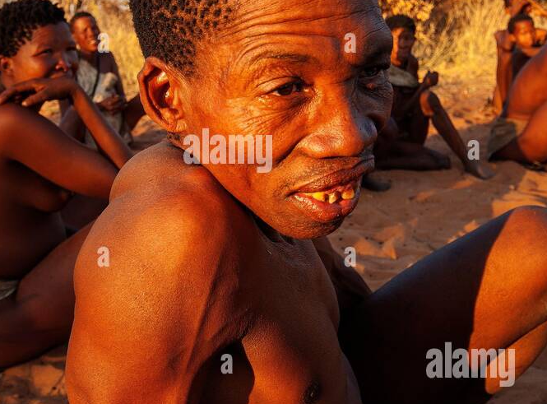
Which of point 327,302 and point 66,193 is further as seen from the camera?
point 66,193

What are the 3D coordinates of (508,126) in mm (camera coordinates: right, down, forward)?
(2114, -688, 5816)

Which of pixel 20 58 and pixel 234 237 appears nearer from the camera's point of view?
pixel 234 237

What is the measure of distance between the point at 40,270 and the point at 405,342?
167 centimetres

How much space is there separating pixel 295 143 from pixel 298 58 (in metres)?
0.15

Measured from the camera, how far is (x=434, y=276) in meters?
1.70

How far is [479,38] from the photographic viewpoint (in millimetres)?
11146

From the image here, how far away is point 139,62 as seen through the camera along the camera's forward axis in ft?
34.9

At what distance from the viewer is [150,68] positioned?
3.97 ft

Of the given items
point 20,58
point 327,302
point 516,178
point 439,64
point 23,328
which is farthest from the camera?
point 439,64

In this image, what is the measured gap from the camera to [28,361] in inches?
107

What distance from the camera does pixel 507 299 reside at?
5.23 ft

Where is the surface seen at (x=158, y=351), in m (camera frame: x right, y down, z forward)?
(-0.18, 0.24, 0.99)

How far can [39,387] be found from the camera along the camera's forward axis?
2.55 metres

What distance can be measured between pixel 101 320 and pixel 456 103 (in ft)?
25.4

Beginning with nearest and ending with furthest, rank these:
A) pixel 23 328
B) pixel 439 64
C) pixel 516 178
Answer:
pixel 23 328
pixel 516 178
pixel 439 64

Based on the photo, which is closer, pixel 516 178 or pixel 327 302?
pixel 327 302

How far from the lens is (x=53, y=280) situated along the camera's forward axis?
8.53 ft

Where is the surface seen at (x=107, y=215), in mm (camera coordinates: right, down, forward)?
(-307, 24, 1133)

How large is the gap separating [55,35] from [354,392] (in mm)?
2502

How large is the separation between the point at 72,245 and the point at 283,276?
1604mm

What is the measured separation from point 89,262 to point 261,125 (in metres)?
0.39

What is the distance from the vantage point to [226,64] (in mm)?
1111
